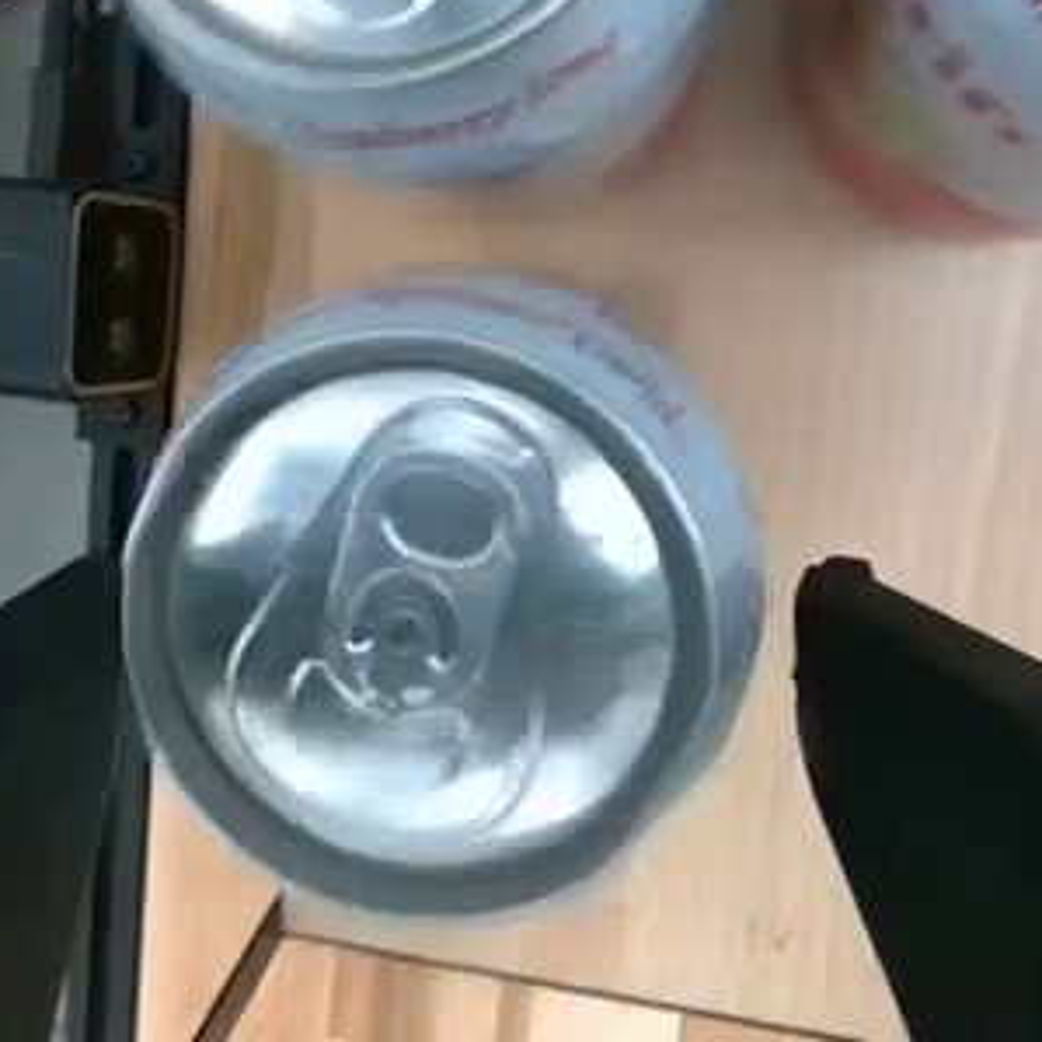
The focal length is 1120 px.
how wide the silver-topped pink can is? Roughly is fine.
=> about 6 centimeters
